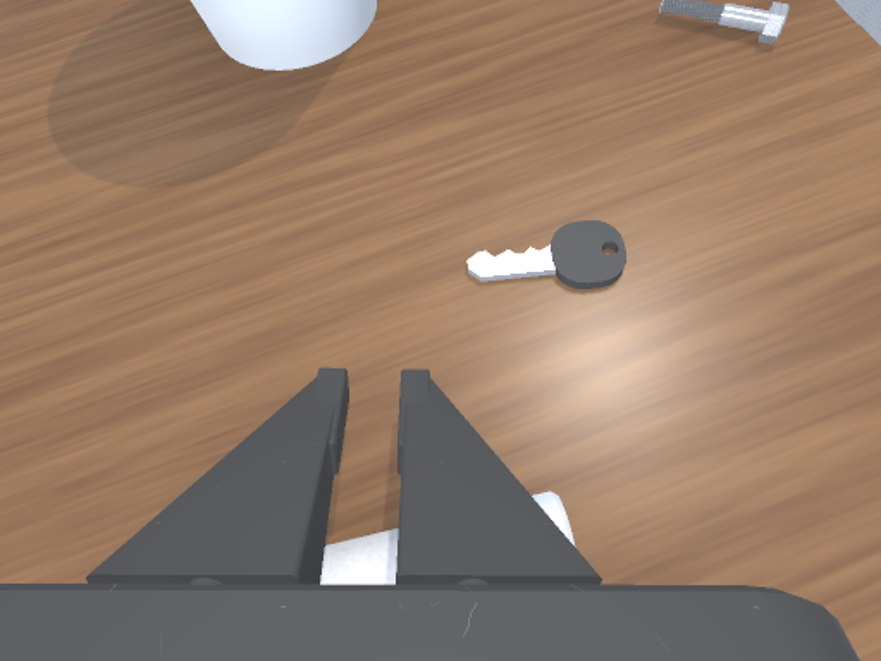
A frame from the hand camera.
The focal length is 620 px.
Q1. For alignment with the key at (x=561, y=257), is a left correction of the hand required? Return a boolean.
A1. False

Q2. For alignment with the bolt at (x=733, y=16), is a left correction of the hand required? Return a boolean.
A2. False

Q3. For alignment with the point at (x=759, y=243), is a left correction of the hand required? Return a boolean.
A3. False

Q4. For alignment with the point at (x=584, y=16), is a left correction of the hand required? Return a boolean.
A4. False

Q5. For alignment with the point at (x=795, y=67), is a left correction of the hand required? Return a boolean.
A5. False

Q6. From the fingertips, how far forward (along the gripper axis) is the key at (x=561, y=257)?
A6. Roughly 0.034 metres

